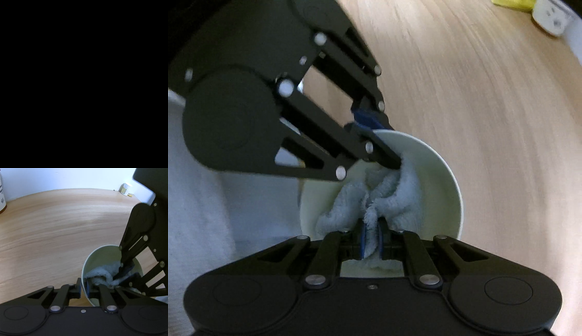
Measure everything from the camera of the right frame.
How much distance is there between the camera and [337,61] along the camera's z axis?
9.0 cm

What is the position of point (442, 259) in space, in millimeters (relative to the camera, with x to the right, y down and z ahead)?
(30, 36, 75)

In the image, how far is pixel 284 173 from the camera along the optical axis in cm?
7.5

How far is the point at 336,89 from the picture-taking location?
22.0 cm

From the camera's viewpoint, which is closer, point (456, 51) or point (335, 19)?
point (335, 19)

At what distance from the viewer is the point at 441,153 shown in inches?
6.86

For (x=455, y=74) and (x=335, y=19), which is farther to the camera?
(x=455, y=74)

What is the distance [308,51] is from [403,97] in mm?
139

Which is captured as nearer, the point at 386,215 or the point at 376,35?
the point at 386,215

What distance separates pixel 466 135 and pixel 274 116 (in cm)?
16.5

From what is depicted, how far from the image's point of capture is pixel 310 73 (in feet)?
0.782

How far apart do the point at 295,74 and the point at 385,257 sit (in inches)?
3.82

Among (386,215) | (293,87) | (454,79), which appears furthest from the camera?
(454,79)

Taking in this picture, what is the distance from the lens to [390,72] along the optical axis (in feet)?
0.663

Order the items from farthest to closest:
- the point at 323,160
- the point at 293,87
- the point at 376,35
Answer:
the point at 376,35 > the point at 323,160 > the point at 293,87

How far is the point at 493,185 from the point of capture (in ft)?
0.515

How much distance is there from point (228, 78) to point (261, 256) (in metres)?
0.070

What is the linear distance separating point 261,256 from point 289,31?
0.095 metres

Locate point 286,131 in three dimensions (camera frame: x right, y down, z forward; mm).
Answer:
(-36, -19, 74)

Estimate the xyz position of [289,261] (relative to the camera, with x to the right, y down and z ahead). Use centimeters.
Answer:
(-3.2, 3.2, 6.4)

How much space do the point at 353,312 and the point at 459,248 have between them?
59 mm

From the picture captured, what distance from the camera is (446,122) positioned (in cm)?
17.7

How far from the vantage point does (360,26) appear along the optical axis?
0.752 feet
